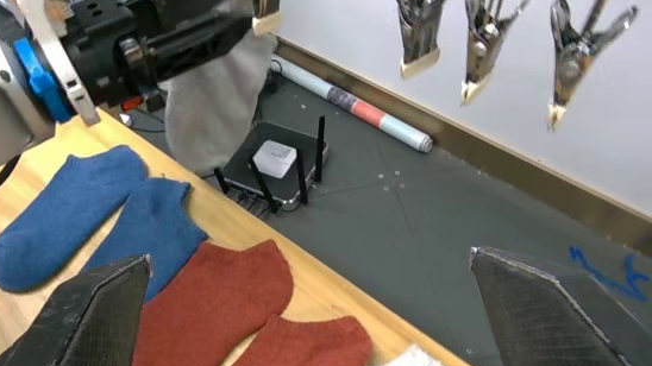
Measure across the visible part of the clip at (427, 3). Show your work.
Real size: about 2.1 cm
Endpoints: (398, 7), (444, 2)
Size in pixels = sqrt((444 - 398)^2 + (7 - 2)^2) = 46 px
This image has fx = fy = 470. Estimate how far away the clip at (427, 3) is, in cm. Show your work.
Distance = focal length * real size / size in pixels = 470 * 2.1 / 46 = 21.5 cm
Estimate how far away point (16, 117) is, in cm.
26.0
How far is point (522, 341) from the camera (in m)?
0.083
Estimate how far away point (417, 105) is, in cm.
121.7
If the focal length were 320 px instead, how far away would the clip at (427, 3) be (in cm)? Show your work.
Distance = focal length * real size / size in pixels = 320 * 2.1 / 46 = 14.6 cm
